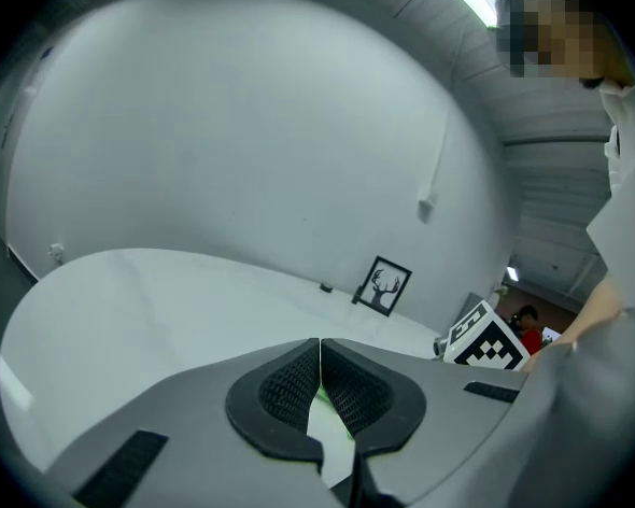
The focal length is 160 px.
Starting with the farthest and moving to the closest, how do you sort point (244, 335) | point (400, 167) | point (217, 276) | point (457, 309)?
point (457, 309) → point (400, 167) → point (217, 276) → point (244, 335)

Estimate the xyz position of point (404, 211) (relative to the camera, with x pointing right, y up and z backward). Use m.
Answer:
(0.404, 0.200, -0.699)

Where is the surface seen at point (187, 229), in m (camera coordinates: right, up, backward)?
(-0.449, 0.088, -0.473)

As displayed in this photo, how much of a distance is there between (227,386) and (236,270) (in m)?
0.440

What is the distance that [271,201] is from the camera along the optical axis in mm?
541

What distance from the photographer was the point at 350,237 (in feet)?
2.147

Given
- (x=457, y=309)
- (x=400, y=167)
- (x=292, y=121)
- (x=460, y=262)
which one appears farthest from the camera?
(x=457, y=309)

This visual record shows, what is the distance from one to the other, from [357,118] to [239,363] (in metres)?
0.793

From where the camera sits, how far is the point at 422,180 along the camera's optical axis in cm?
69.1

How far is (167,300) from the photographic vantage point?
21.1 centimetres

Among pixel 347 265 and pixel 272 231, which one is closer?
pixel 272 231

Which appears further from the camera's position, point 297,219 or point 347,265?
point 347,265

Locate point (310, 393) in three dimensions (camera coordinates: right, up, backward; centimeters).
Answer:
(-0.4, -8.9, -8.4)

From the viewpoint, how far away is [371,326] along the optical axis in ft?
1.527

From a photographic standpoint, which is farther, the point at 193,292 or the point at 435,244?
the point at 435,244

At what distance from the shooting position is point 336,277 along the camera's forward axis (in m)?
0.677

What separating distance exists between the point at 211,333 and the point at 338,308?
1.239ft

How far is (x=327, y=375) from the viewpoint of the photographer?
0.091 meters

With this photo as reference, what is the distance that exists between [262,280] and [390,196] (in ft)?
2.027

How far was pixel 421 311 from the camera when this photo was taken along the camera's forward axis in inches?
35.56

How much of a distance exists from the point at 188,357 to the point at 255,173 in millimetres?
538

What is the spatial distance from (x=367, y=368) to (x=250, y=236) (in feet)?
1.834

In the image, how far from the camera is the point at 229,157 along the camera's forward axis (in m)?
0.463
